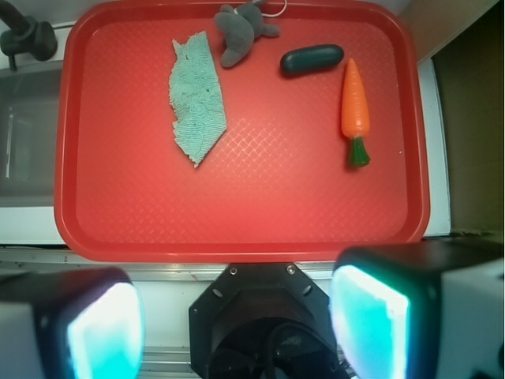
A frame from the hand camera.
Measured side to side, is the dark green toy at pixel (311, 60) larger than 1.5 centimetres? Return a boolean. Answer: true
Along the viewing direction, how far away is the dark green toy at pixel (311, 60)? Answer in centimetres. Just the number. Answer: 28
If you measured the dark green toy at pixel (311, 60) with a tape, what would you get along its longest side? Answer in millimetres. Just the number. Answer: 71
